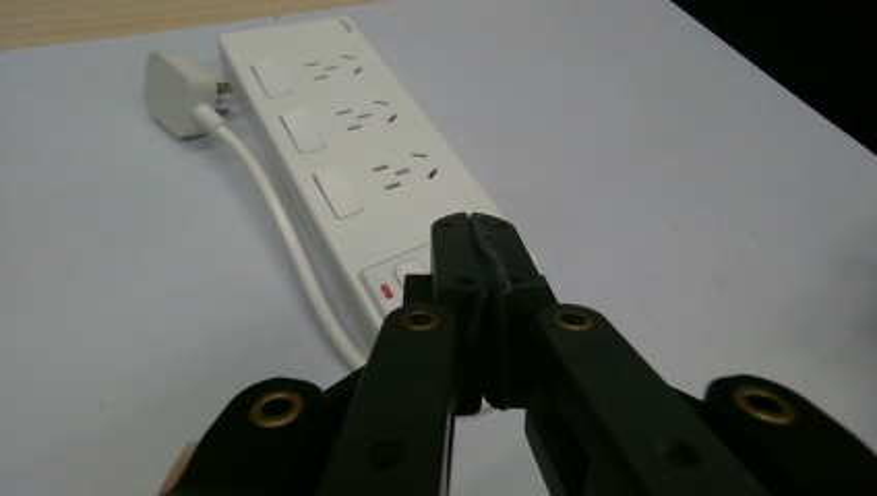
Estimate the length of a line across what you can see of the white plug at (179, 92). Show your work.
True size ≈ 3.8 cm
Edge pixels: (165, 127), (192, 62)
Size in pixels = √((192 − 165)² + (127 − 62)²) = 70 px
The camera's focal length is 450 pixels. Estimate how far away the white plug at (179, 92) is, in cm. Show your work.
Distance from the camera = focal length × true size / size in pixels = 450 × 3.8 / 70 = 24.4 cm
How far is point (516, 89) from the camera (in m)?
0.329
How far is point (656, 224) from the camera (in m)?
0.281
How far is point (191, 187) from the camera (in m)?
0.230
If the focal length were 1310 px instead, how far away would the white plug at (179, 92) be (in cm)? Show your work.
Distance from the camera = focal length × true size / size in pixels = 1310 × 3.8 / 70 = 71.1 cm
